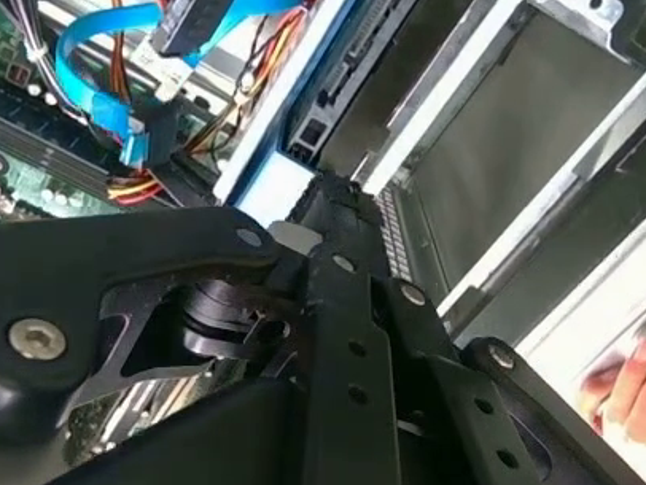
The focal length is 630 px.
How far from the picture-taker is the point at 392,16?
171 millimetres

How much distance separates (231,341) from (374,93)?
99 millimetres

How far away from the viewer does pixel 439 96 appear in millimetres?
180

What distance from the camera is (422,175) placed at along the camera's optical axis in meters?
0.34

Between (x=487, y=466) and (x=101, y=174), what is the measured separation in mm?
289

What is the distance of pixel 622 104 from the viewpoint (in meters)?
0.17

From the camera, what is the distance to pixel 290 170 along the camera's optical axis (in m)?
0.19

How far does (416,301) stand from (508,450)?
45 millimetres

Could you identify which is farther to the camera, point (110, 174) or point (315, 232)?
point (110, 174)

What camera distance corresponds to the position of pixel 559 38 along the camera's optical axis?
0.26 m

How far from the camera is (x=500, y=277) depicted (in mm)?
192

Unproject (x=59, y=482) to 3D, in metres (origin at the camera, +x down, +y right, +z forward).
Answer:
(0.023, -0.025, 0.059)

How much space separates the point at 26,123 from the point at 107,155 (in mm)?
41

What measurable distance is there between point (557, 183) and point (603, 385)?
0.980ft

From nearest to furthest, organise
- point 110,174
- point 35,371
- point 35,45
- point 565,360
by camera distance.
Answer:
1. point 35,371
2. point 35,45
3. point 110,174
4. point 565,360

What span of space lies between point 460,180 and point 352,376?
8.69 inches

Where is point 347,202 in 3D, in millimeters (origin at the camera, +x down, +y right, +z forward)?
(-10, 6, 154)

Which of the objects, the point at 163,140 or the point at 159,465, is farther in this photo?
the point at 163,140

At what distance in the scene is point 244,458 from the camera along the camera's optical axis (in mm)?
72

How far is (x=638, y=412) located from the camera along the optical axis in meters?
0.39

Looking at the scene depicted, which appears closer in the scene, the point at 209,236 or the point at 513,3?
the point at 209,236

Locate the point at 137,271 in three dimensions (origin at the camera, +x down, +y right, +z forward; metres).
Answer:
(0.004, -0.027, 0.090)

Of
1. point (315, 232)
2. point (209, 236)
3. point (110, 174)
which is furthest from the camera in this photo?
point (110, 174)
